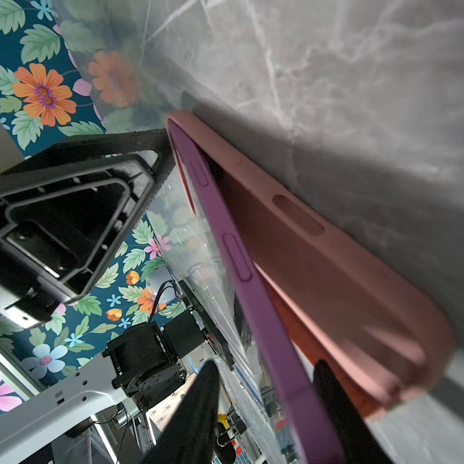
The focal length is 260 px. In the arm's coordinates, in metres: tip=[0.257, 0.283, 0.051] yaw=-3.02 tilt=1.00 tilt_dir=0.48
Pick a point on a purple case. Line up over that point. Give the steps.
Purple case: at (313, 432)
Going straight down, the gripper lands at: (328, 316)
Gap right in the picture ≈ 0.025 m (measured parallel to the ground, though from here the point appears left of the landing spot)
Gap up in the picture ≈ 0.040 m (measured parallel to the ground, though from here the point appears below the landing spot)
Picture right, in the arm's axes = (cos(yaw), sin(yaw)) = (cos(-3.02), sin(-3.02)) = (-0.993, -0.121)
Picture up, in the arm's axes = (-sin(yaw), cos(yaw)) = (0.121, -0.993)
Move = gap right × picture right + gap up × picture up = 0.025 × (-0.993, -0.121) + 0.040 × (0.121, -0.993) = (-0.020, -0.043) m
New position = tip + move = (0.257, 0.283) + (-0.020, -0.043) = (0.237, 0.240) m
Length of the move = √((-0.020)² + (-0.043)²) = 0.047 m
Lined up already (within 0.02 m)? 0.047 ≥ 0.02, so no
